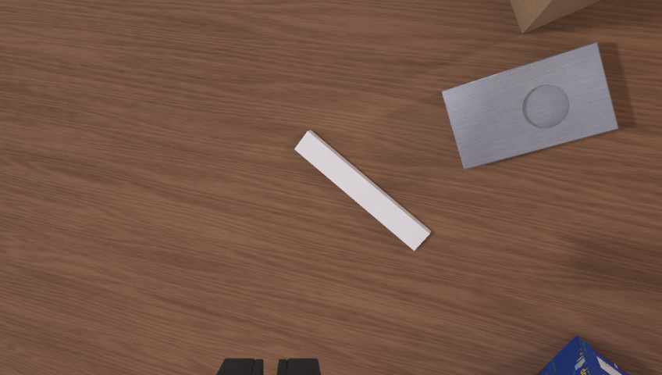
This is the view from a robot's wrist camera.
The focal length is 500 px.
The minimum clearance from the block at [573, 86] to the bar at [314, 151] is 1.7 in.
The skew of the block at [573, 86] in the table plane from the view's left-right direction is 19°.
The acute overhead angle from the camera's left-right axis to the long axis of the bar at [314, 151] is 38°.
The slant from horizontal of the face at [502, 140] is 0°.
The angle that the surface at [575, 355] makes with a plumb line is 0°.
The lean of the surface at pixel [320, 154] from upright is 90°.
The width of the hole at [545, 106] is 0.8 in.
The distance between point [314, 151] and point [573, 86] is 5.4 in.
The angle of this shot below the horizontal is 69°.
